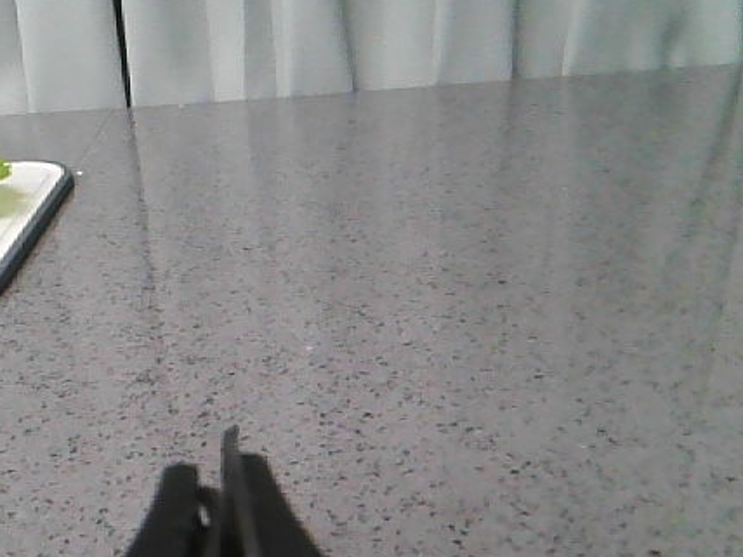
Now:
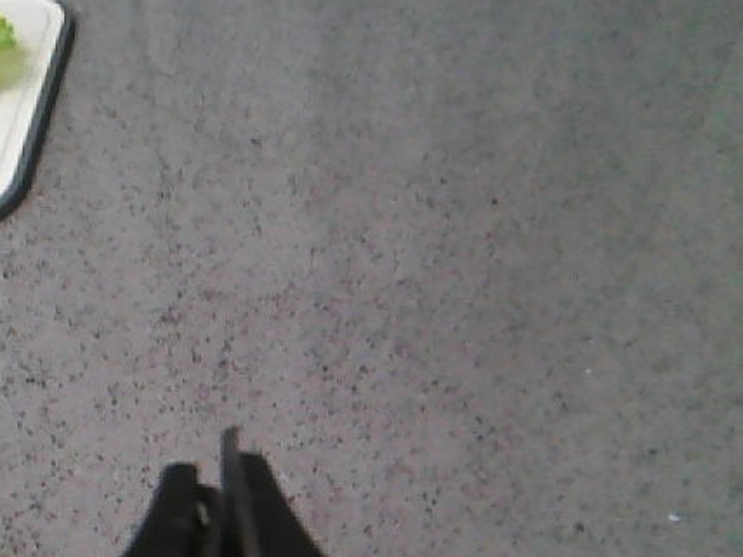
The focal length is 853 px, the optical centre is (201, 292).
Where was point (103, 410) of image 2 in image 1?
[59, 458]
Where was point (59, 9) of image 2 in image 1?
[59, 168]
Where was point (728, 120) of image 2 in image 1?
[740, 219]
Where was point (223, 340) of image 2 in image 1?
[204, 395]
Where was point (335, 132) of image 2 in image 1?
[330, 240]
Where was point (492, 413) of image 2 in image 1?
[525, 449]
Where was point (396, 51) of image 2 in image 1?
[389, 188]
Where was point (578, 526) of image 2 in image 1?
[653, 553]
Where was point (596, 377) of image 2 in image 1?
[645, 415]
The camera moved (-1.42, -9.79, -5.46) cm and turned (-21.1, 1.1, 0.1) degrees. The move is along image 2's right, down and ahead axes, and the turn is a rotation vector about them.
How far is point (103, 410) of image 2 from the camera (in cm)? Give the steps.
In image 1: (59, 458)
Lens distortion: small
With the camera's turn undone = (59, 458) rotated by (21.1, -1.1, -0.1) degrees = (42, 141)
Parallax in y = 141 - 410 = -269 px
Pixels from centre = 141 - 292 = -151 px
Depth = (focal length * move down - pixels from centre * move ahead) / parallax = (853 * (-9.79) - (-151) * (-5.46)) / (-269) = (-8350.87 - 824.46) / (-269) = -9175.33 / (-269) = 34.1 cm
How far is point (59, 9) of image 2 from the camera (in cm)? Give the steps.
In image 1: (59, 168)
Lens distortion: small
With the camera's turn undone = (59, 168) rotated by (21.1, -1.1, -0.1) degrees = (21, -189)
Parallax in y = -189 - 9 = -198 px
Pixels from centre = -189 - 292 = -481 px
Depth = (focal length * move down - pixels from centre * move ahead) / parallax = (853 * (-9.79) - (-481) * (-5.46)) / (-198) = (-8350.87 - 2626.26) / (-198) = -10977.13 / (-198) = 55.4 cm
